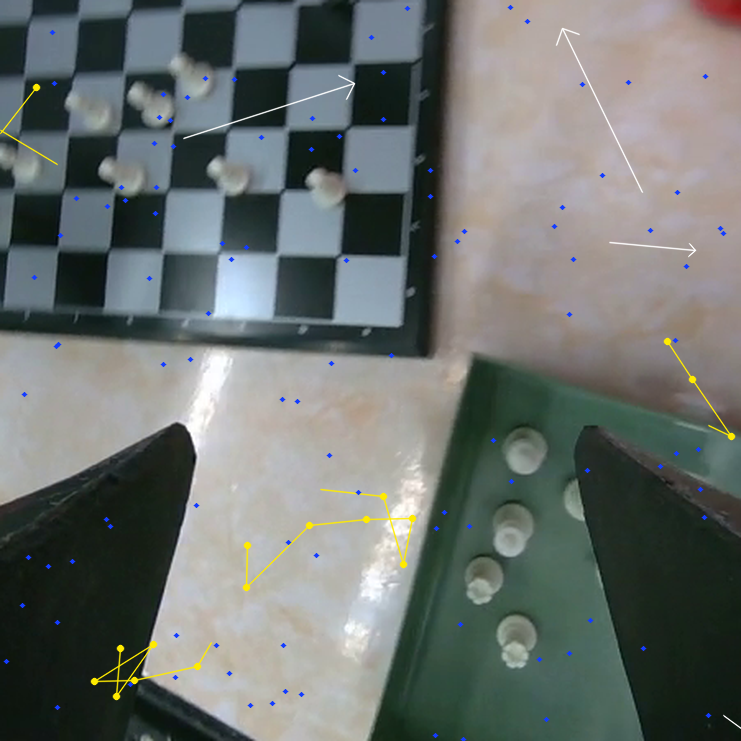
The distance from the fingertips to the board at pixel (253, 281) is 8 inches.
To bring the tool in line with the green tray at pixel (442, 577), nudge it right.
